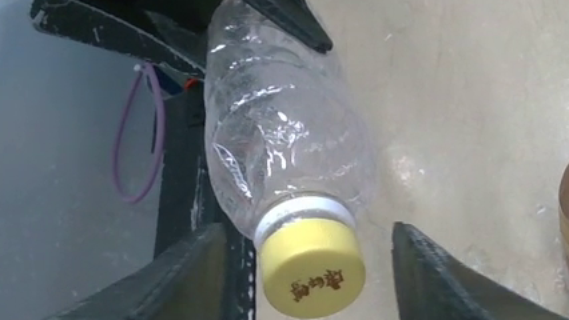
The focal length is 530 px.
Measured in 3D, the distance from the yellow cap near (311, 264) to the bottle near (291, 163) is 0.036 m.
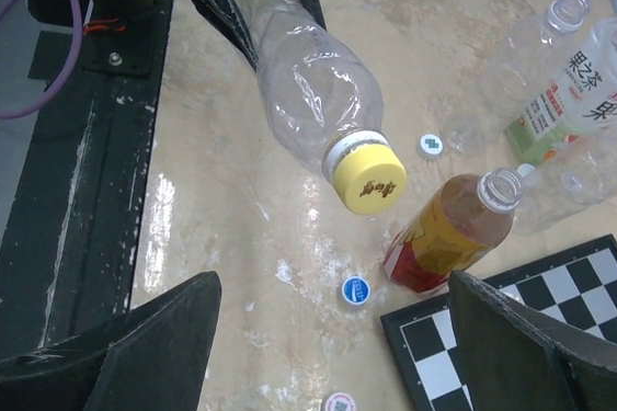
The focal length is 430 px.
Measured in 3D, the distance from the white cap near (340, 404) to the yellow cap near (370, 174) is 0.278 m.
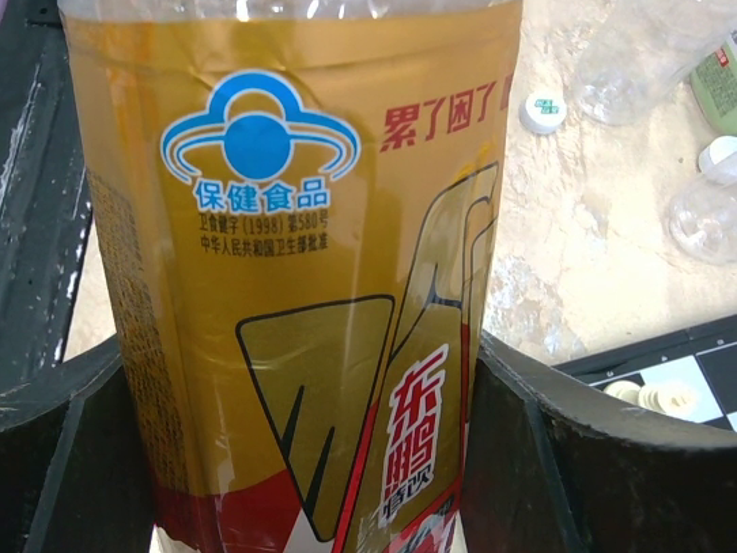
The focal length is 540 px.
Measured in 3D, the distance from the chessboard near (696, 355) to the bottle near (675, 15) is 0.196 m.
